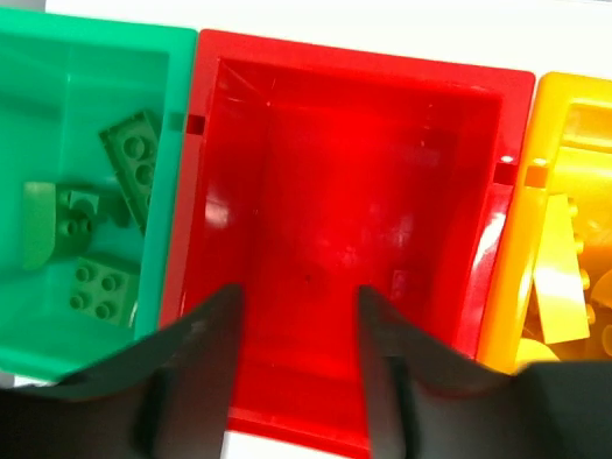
Weighing the point at [521, 211] against the point at [68, 234] for camera distance, the nearer is the point at [521, 211].
